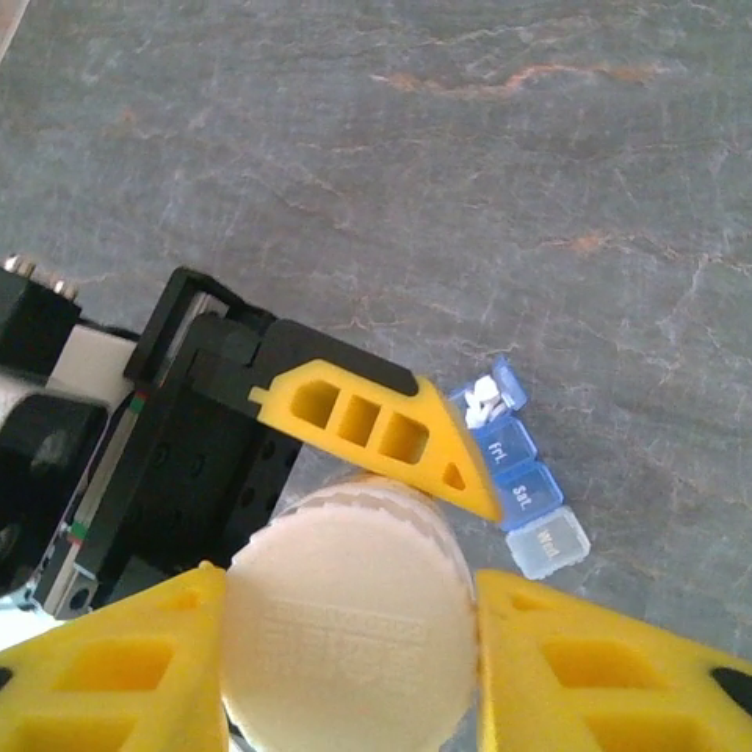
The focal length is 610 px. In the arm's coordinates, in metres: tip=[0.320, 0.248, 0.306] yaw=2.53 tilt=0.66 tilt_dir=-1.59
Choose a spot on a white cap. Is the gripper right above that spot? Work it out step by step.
White cap: pixel (348, 650)
Going straight down, the gripper lands at: (359, 601)
Error right in the image ≈ 0.001 m
Error up in the image ≈ -0.005 m
Image right, in the arm's axes = (cos(yaw), sin(yaw)) = (cos(2.53), sin(2.53)) = (-0.819, 0.574)
Image up, in the arm's axes = (-sin(yaw), cos(yaw)) = (-0.574, -0.819)
Move = error right × image right + error up × image up = 0.001 × (-0.819, 0.574) + (-0.005) × (-0.574, -0.819) = (0.002, 0.005) m
New position = tip + move = (0.320, 0.248) + (0.002, 0.005) = (0.322, 0.253) m
Length of the move = √(0.002² + 0.005²) = 0.005 m
Lined up (within 0.02 m)? 0.005 < 0.02, so yes
